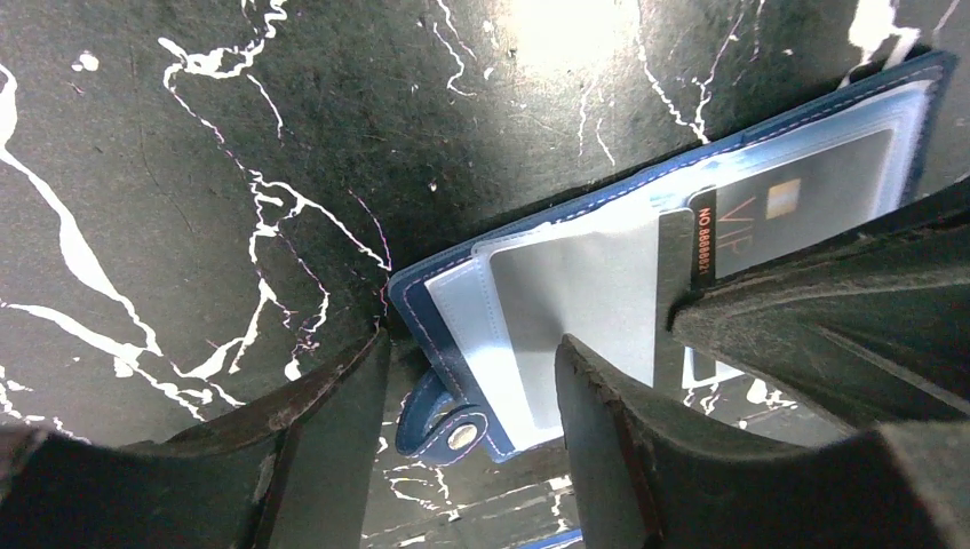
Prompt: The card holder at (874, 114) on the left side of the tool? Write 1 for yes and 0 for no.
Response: 0

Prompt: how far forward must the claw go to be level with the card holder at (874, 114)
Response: Looks like 3.6 centimetres.

